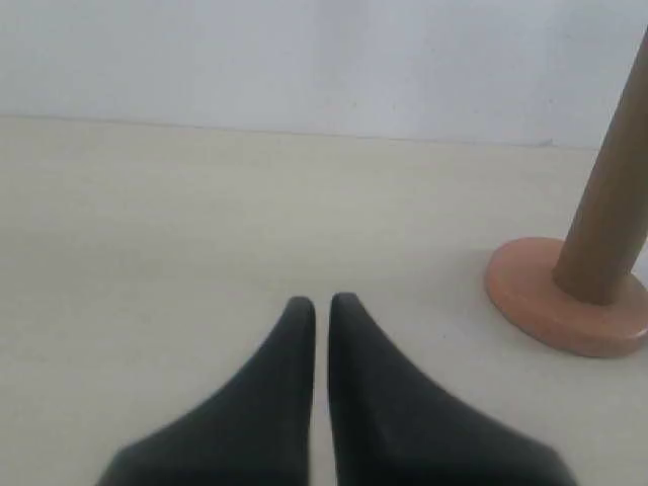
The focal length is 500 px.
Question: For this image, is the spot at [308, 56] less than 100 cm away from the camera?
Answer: Yes

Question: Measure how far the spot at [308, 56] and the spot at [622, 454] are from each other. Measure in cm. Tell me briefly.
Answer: Around 50.2 cm.

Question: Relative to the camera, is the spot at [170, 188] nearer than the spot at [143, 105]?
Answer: Yes

